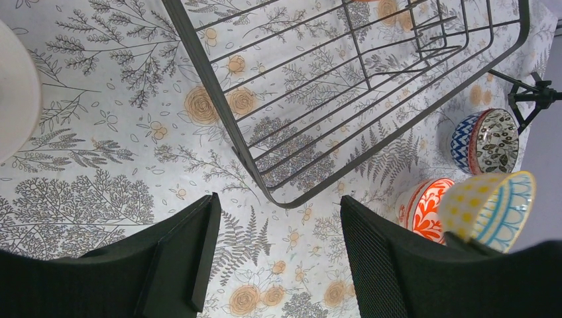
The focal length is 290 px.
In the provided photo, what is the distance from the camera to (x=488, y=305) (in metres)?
0.05

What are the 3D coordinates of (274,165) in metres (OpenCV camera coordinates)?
(-0.009, 0.004, 0.341)

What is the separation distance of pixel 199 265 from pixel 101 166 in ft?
0.66

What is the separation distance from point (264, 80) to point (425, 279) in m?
0.29

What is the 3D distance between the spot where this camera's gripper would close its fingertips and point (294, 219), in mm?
226

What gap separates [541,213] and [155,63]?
0.85 meters

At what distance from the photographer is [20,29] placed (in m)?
0.22

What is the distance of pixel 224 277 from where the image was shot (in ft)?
1.09

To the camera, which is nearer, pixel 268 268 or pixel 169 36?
pixel 169 36

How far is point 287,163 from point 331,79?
122 millimetres

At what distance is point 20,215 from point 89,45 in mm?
154

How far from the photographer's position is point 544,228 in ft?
2.13

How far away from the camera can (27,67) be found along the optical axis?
0.18 m

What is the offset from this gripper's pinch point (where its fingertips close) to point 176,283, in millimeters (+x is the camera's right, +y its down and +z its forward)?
(-31, 20, -60)

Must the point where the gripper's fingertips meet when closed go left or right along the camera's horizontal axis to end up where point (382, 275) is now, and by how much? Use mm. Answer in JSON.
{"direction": "right", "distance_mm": 33}

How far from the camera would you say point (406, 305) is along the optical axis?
0.07 meters

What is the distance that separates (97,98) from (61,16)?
6.7 centimetres

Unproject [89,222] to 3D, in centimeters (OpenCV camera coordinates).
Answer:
(-17.7, 5.5, 25.9)

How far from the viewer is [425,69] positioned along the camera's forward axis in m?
0.44

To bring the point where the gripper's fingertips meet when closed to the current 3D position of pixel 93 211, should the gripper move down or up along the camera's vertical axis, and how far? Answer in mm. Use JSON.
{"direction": "down", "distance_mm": 27}

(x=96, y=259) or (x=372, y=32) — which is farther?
(x=372, y=32)

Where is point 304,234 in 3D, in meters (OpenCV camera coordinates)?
(0.029, 0.097, 0.379)

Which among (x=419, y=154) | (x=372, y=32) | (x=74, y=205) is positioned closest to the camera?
(x=74, y=205)

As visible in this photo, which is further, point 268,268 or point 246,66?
point 268,268

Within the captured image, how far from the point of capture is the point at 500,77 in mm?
553

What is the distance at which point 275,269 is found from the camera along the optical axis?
0.36 m

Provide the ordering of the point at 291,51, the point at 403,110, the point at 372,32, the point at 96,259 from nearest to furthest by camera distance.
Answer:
the point at 96,259
the point at 291,51
the point at 372,32
the point at 403,110
